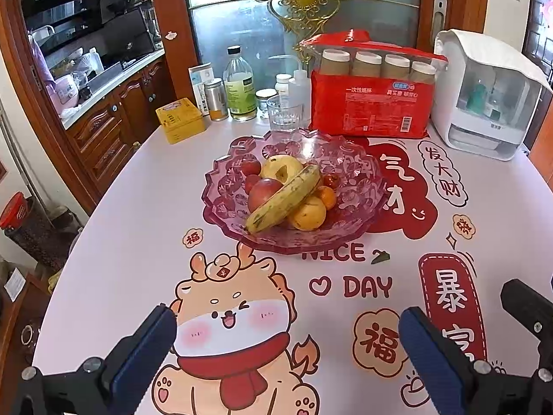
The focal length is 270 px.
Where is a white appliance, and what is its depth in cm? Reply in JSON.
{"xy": [488, 90], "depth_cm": 41.7}
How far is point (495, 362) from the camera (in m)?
0.250
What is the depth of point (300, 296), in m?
0.344
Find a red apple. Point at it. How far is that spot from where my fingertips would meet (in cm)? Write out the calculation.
Where the fingertips would meet: at (283, 302), depth: about 13.1 cm
Red apple: at (263, 189), depth: about 37.3 cm
Forward = object depth - fingertip depth = 37.3 - 13.1 = 24.2 cm
Right of the fingertips: about -3.0 cm
Down from the fingertips: about -9.7 cm
Straight-line distance = sqrt(forward^2 + right^2 + down^2) = sqrt(24.2^2 + (-3.0)^2 + (-9.7)^2) = 26.2 cm
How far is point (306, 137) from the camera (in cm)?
47.0
